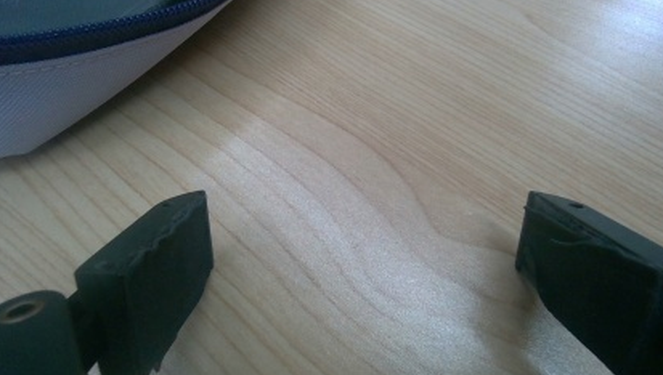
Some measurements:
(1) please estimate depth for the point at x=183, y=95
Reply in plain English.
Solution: The distance between the camera and the point at x=183, y=95 comes out to 12.8 centimetres.
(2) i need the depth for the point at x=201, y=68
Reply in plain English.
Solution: The picture puts the point at x=201, y=68 at a depth of 13.5 centimetres.
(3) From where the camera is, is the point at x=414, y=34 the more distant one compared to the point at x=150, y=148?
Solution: yes
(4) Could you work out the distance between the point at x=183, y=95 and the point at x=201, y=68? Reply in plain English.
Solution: Between the point at x=183, y=95 and the point at x=201, y=68, the distance is 1.4 centimetres.
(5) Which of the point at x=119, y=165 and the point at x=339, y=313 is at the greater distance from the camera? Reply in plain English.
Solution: Comparing how far the point at x=119, y=165 and the point at x=339, y=313 are from the camera, the farther is the point at x=119, y=165.
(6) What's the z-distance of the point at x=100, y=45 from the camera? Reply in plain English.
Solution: From the lens, the point at x=100, y=45 is about 9.8 centimetres away.
